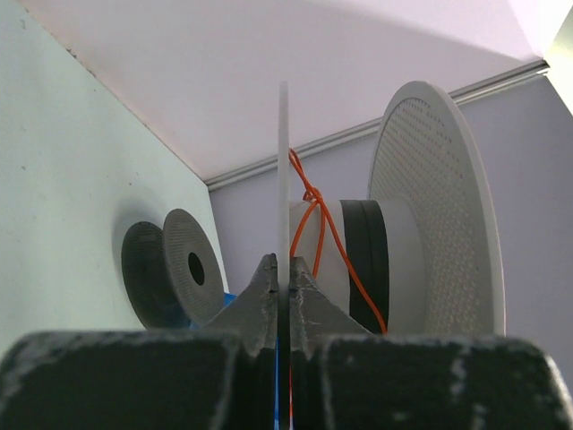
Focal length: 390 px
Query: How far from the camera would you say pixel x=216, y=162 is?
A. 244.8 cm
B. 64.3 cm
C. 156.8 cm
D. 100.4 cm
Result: D.
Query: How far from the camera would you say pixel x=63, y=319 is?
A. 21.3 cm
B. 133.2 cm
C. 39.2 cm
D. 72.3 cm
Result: C.
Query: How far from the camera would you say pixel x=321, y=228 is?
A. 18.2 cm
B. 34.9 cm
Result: A.
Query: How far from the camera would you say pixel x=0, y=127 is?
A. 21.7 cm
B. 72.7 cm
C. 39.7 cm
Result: C.
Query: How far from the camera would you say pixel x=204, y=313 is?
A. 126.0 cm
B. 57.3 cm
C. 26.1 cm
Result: B.
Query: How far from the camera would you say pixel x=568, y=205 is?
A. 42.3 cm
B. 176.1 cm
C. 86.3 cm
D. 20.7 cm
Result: C.
